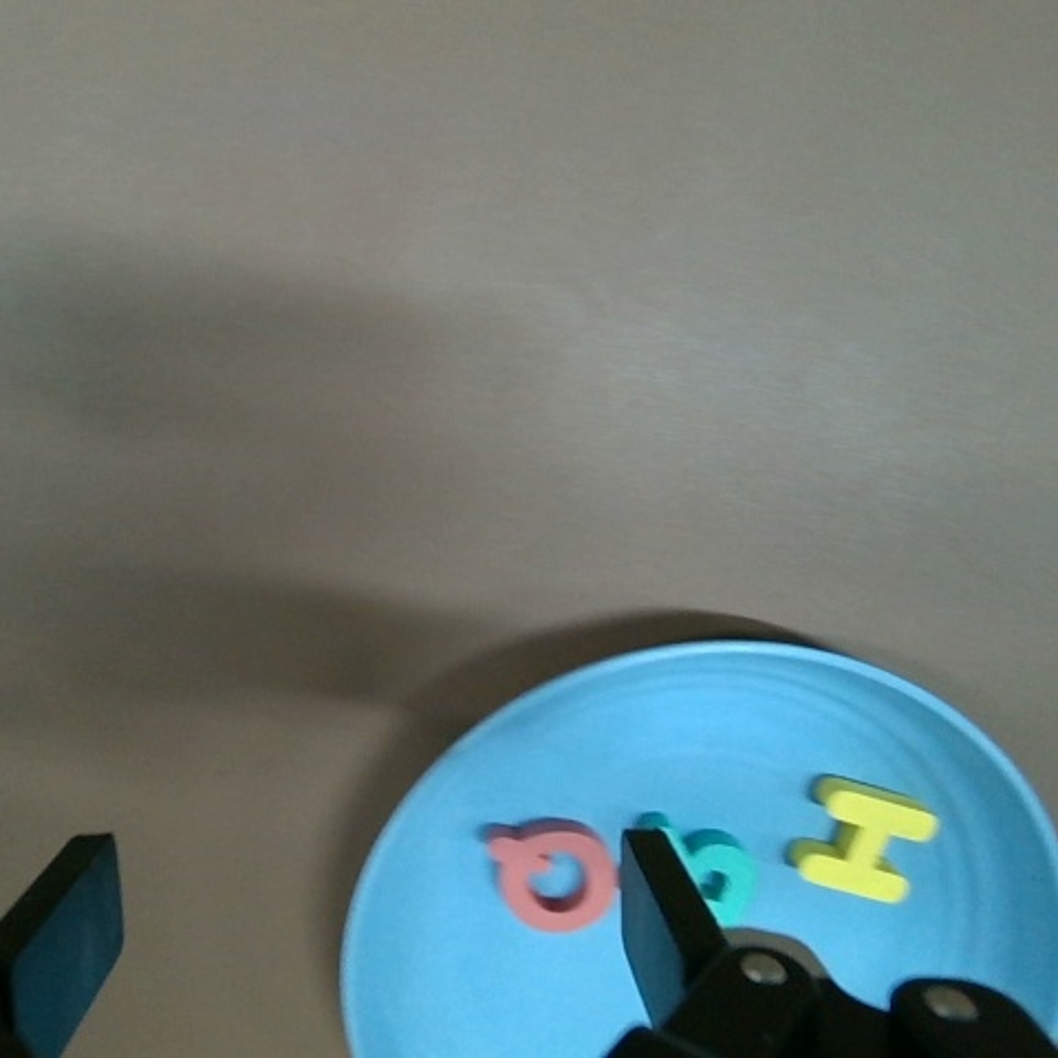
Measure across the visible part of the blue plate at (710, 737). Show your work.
Real span: about 17.7 cm
Edge pixels: (369, 861), (1052, 832)
Apparent span = sqrt((1052 - 369)^2 + (861 - 832)^2) = 684 px
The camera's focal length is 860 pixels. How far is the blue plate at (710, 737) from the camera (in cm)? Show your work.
Distance from the camera = focal length * real span / apparent span = 860 * 17.7 / 684 = 22.3 cm
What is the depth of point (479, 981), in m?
0.250
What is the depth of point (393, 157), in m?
0.213
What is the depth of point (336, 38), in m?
0.208
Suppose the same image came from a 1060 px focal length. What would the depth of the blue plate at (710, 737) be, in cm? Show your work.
Distance from the camera = focal length * real span / apparent span = 1060 * 17.7 / 684 = 27.4 cm
